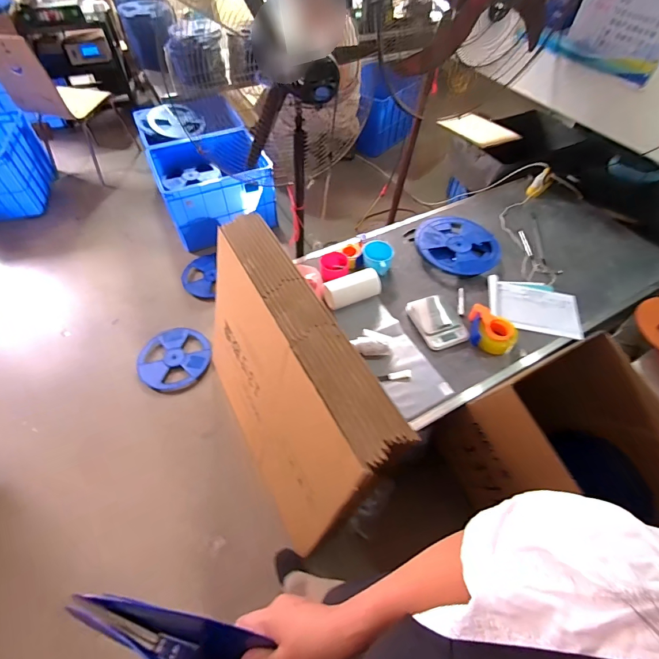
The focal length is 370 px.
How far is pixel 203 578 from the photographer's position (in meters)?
1.16

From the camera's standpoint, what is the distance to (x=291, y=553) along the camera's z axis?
1.20 metres

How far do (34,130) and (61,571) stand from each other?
2315 millimetres

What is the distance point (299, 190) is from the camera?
4.234ft

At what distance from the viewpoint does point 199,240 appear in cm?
189.4

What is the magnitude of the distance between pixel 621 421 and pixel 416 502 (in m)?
0.66

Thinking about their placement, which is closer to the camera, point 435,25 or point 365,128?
point 435,25

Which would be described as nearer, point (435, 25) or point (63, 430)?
point (435, 25)

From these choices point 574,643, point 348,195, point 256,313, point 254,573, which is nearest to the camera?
point 574,643

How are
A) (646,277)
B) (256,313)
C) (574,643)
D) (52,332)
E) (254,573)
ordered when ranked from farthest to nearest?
1. (52,332)
2. (646,277)
3. (254,573)
4. (256,313)
5. (574,643)

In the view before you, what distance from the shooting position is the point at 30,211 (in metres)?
2.06

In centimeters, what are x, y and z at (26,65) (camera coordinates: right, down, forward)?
(-145.4, -126.8, 177.3)

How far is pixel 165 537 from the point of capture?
1.41 metres

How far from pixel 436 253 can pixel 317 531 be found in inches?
39.72

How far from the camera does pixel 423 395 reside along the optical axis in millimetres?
1070

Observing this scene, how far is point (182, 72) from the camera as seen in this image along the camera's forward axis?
2202mm

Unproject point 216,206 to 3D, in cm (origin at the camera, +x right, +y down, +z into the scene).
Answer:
(-55.8, -61.3, 183.4)

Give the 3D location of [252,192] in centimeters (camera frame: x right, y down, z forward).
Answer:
(-38.2, -68.3, 183.7)

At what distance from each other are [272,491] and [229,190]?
4.519 ft

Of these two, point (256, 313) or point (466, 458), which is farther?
point (466, 458)

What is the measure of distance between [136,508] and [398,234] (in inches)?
57.60

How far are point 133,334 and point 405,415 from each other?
1269 millimetres

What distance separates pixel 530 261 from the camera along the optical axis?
133.9cm
